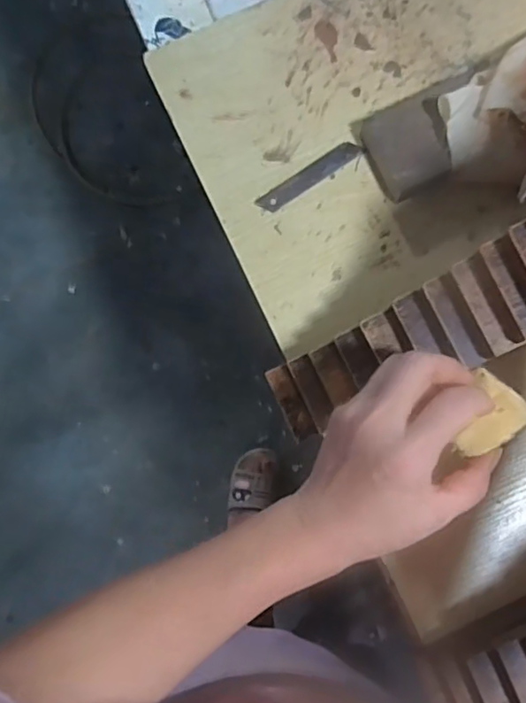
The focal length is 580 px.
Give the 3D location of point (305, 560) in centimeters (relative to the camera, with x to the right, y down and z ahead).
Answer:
(2.5, 12.1, 33.2)

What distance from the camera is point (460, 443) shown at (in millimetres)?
339

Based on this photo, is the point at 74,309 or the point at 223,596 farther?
the point at 74,309

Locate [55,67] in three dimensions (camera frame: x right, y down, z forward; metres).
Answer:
(-0.506, -0.693, 1.467)

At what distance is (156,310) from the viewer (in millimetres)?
1373

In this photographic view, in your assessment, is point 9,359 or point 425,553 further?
point 9,359

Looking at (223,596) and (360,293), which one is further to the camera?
(360,293)

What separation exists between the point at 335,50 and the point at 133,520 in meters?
1.17

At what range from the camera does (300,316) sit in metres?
0.47

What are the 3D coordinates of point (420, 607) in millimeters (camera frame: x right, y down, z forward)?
(122, 198, 439)

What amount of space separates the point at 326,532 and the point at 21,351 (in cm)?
122.2

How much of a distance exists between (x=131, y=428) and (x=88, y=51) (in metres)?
0.92

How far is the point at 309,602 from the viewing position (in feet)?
3.78

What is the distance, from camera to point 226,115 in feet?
1.65

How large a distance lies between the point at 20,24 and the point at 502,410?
161.6 cm

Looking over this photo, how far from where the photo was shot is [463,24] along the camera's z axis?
50.1 centimetres

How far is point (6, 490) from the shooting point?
135.8 cm

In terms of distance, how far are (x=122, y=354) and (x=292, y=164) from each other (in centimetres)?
97.3

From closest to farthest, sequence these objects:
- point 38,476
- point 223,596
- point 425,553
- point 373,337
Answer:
1. point 223,596
2. point 373,337
3. point 425,553
4. point 38,476

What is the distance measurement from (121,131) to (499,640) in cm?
134.4

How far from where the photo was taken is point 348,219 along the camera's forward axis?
0.48 metres

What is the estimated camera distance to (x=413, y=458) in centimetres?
30.4

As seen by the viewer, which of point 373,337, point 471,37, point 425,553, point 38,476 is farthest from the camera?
point 38,476
